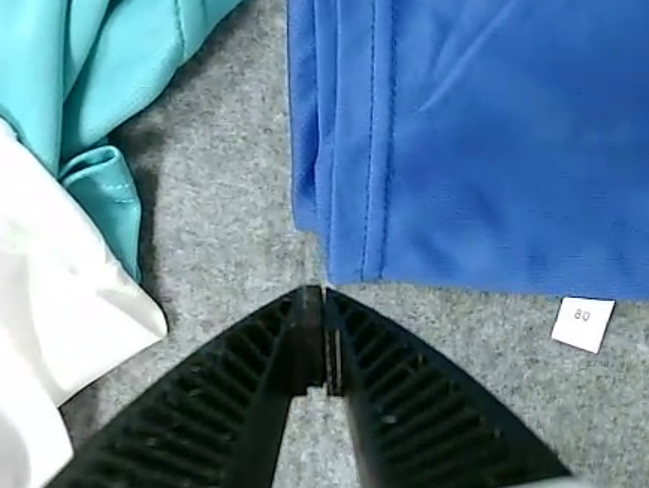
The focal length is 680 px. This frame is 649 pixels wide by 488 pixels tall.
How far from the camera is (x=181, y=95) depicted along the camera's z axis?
223 mm

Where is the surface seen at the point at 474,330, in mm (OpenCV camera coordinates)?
(48, 28, 219)

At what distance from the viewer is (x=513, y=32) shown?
0.631 feet

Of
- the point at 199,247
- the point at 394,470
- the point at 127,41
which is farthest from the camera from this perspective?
the point at 199,247

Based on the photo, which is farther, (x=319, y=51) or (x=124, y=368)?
(x=124, y=368)

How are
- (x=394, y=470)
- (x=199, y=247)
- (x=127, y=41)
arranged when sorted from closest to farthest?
(x=394, y=470) → (x=127, y=41) → (x=199, y=247)

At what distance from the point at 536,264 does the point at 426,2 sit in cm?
8.5

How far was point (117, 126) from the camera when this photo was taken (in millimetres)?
230

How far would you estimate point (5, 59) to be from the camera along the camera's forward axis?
0.198m

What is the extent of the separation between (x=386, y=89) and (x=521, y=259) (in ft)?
0.216

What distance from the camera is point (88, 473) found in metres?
0.088

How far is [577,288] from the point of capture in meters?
0.204

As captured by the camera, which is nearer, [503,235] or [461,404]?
[461,404]

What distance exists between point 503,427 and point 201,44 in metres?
0.148

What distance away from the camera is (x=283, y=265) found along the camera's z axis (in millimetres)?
229

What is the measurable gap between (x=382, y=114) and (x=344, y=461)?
119 millimetres

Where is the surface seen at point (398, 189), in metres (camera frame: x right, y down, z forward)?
(0.023, -0.017, 0.206)

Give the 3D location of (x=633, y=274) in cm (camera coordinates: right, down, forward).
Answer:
(9.1, 0.9, 20.0)

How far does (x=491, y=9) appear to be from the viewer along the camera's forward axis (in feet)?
0.632

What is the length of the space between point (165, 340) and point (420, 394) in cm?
15.9

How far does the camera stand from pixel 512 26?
19.2 cm

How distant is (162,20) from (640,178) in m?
0.145
